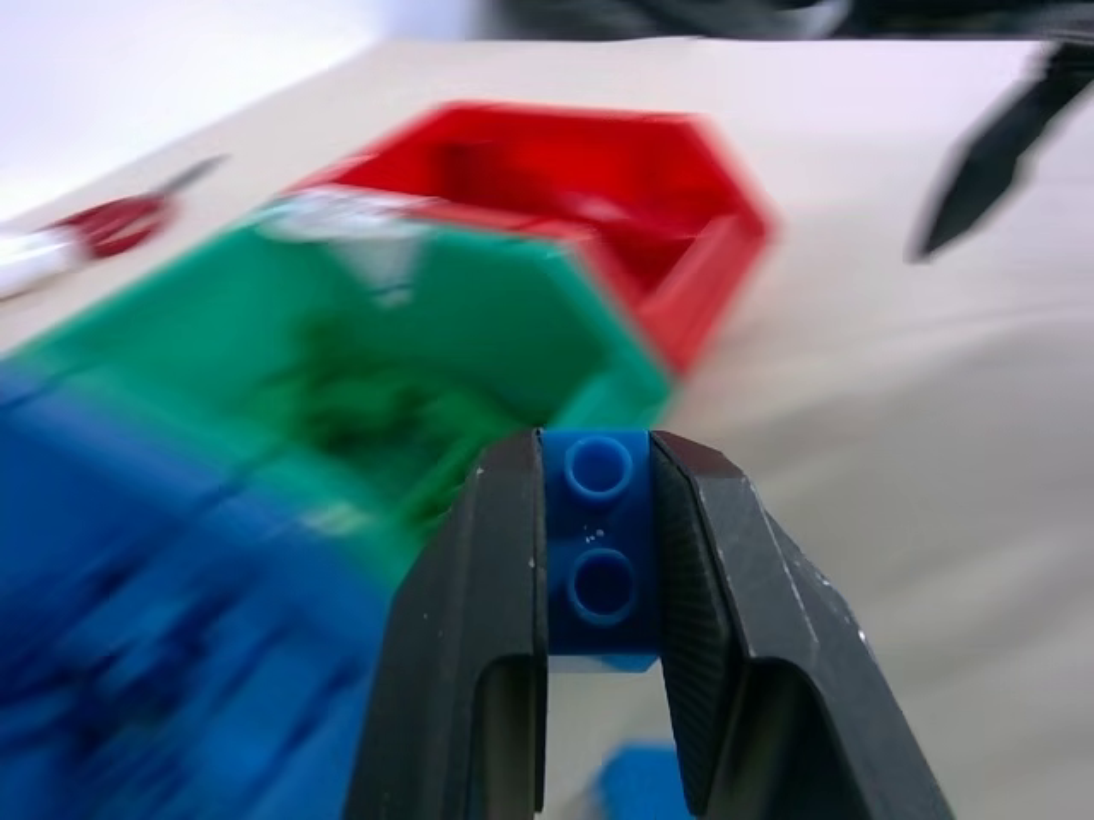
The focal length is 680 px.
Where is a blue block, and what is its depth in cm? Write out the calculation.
Position in the image: (602, 559)
Edges: (597, 432), (605, 654)
Apparent span = sqrt((605 - 597)**2 + (654 - 432)**2) = 222 px
True span ~ 2.8 cm
Depth = focal length * true span / apparent span = 680 * 2.8 / 222 = 8.6 cm
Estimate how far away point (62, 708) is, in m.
0.20
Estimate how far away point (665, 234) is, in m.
0.30
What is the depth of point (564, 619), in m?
0.08
